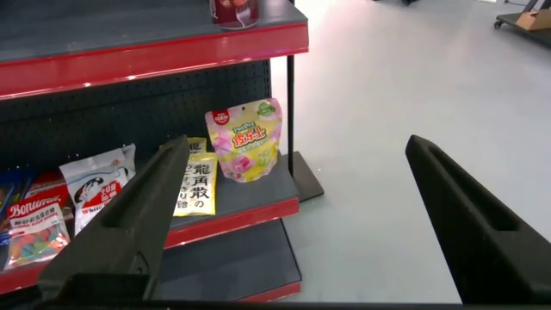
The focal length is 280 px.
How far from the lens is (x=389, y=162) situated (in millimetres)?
1481

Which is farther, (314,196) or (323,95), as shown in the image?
(323,95)

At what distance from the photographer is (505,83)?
6.573 feet

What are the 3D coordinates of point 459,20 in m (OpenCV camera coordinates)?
(1.710, -1.276, 2.643)

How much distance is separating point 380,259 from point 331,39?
1.820 metres

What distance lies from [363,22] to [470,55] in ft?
2.973

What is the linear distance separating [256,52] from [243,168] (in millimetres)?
365

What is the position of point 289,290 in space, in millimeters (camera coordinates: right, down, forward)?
(46, 468, 986)

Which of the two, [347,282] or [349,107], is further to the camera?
[349,107]

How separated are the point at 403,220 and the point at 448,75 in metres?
1.363

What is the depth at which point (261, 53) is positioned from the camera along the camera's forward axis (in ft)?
1.287

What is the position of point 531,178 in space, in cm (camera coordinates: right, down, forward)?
(129.2, 11.3, 143.9)

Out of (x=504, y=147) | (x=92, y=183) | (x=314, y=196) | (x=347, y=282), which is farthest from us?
(x=504, y=147)

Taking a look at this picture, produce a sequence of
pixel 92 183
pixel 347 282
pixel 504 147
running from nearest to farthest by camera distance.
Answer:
pixel 92 183 < pixel 347 282 < pixel 504 147

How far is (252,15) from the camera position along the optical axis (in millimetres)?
374

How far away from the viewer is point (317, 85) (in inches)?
75.03

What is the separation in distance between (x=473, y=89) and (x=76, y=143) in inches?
89.55

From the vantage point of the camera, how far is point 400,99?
6.030 feet

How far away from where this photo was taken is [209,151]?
0.802 m

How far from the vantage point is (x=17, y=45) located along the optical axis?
0.355 metres

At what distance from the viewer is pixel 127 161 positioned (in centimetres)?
74.0

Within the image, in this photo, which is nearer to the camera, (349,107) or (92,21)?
(92,21)

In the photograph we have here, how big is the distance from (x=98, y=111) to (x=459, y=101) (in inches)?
79.67
